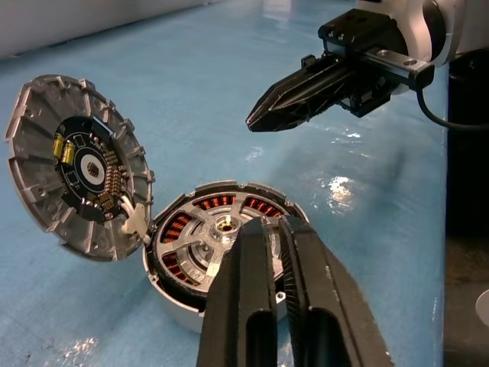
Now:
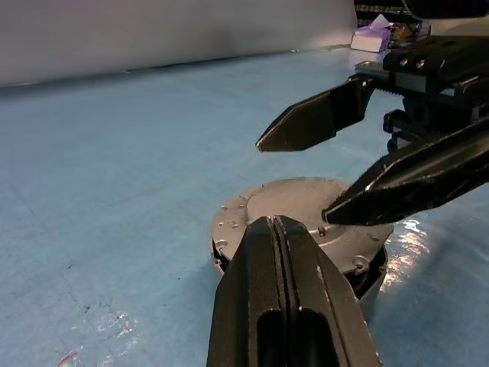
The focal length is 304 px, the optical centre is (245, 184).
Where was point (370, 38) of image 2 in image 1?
out of view
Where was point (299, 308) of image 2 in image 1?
on the gripper
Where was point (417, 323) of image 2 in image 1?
hidden
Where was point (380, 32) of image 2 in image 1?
out of view
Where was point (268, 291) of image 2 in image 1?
on the gripper
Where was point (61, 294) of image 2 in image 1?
out of view
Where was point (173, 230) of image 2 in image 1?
hidden
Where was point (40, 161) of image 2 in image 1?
out of view
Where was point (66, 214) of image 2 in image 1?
out of view
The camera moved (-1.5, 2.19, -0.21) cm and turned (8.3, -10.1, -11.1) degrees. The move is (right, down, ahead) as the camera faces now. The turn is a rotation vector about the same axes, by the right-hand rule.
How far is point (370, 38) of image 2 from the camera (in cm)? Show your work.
Same point in image 1: out of view, so can't triangulate
Depth by eye: about 90.2 cm
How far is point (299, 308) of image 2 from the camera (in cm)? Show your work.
Same point in image 1: it moves with the camera, so can't triangulate
Depth by eye: about 6.1 cm
